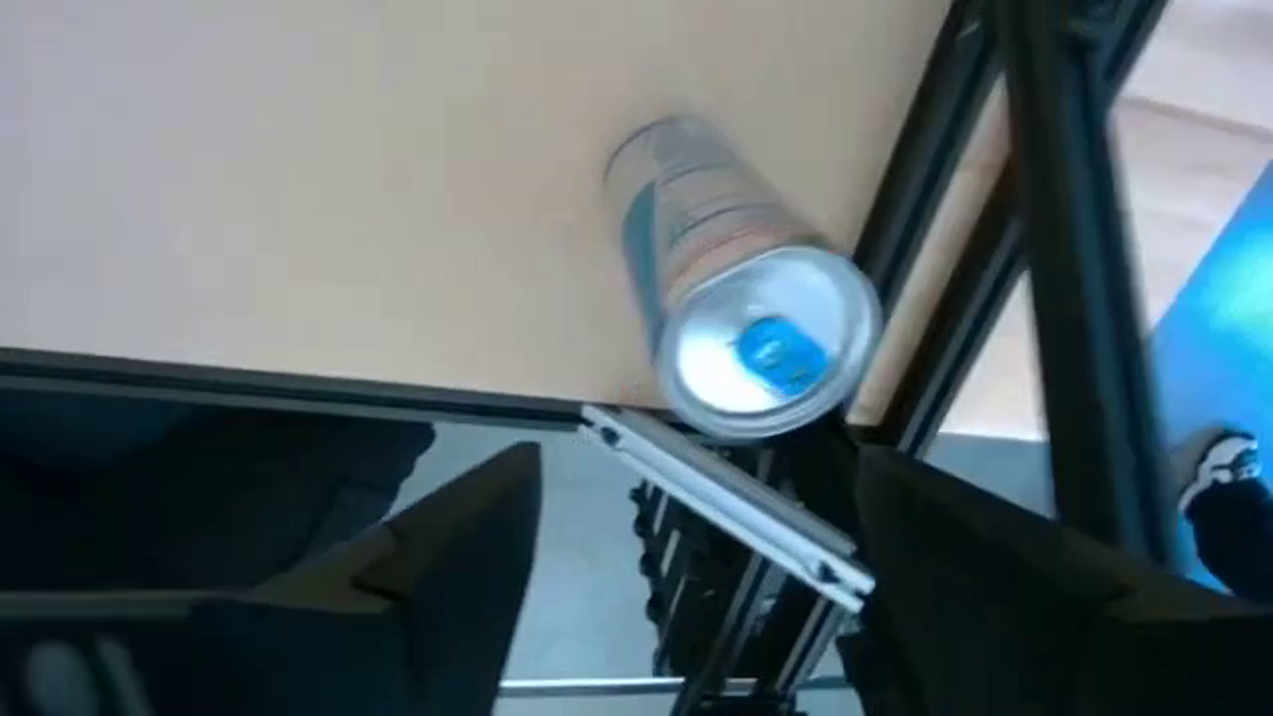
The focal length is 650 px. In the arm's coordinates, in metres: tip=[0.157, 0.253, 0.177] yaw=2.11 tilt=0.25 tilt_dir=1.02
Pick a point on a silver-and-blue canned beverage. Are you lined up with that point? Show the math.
Silver-and-blue canned beverage: pixel (758, 301)
Going straight down, the gripper lands at: (669, 333)
Gap right in the picture ≈ 0.020 m
Gap up in the picture ≈ 0.007 m
Picture right, in the arm's axes = (cos(yaw), sin(yaw)) = (cos(2.11), sin(2.11)) = (-0.513, 0.858)
Picture up, in the arm's axes = (-sin(yaw), cos(yaw)) = (-0.858, -0.513)
Move = gap right × picture right + gap up × picture up = 0.020 × (-0.513, 0.858) + 0.007 × (-0.858, -0.513) = (-0.016, 0.014) m
Goal = tip + move = (0.157, 0.253) + (-0.016, 0.014) = (0.141, 0.267) m
Length of the move = √((-0.016)² + 0.014²) = 0.021 m
Lined up (within 0.02 m)? 0.021 ≥ 0.02, so no
